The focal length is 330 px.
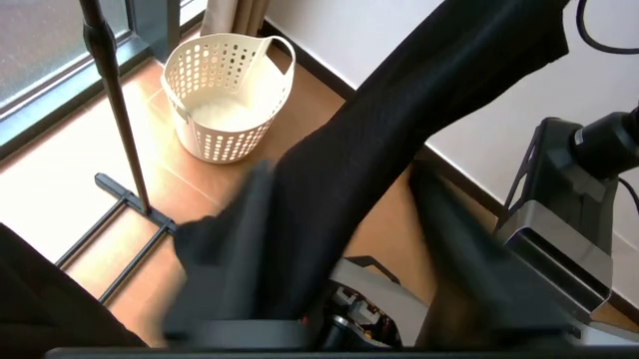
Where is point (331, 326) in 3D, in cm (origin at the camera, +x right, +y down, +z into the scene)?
(4.8, 45.7, 100.7)

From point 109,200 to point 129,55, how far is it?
23.59 inches

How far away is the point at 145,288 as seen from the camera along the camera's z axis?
3.403 feet

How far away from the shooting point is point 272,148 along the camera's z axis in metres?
1.430

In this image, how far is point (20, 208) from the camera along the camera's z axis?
1006 millimetres

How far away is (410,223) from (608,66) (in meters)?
0.915

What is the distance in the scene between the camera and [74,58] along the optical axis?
45.43 inches

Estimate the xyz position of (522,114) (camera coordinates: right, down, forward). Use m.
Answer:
(0.871, -0.279, 1.357)

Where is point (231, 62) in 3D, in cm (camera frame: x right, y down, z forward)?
(-33.4, -46.3, 126.9)

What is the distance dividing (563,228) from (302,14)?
1.434m

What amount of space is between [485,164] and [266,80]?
1.147 meters

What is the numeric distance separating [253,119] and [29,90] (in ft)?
2.493

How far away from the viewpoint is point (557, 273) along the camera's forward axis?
44.1 centimetres

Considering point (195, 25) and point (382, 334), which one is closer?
point (382, 334)

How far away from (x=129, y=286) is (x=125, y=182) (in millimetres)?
364

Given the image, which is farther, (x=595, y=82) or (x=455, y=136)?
(x=455, y=136)

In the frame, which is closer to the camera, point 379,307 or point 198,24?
point 379,307

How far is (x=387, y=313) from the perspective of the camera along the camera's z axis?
1.028 m

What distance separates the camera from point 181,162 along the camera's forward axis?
4.140 ft

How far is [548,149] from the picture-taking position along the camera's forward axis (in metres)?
0.522

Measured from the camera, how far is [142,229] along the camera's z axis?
43.58 inches
